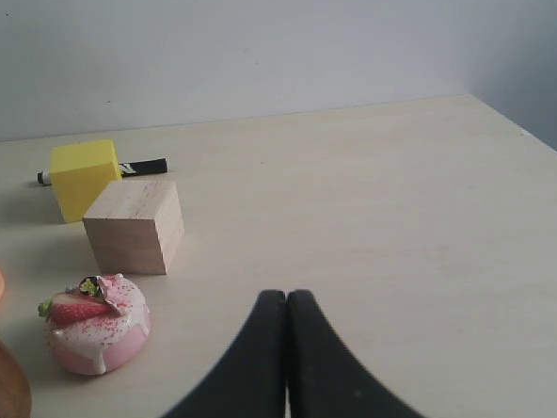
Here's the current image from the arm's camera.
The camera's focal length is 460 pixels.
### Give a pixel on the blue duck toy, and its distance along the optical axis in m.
no blue duck toy visible

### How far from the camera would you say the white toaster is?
not in the image

### Where in the image do you see a pink cake toy, and how far from the camera (in m)?
(98, 323), 0.305 m

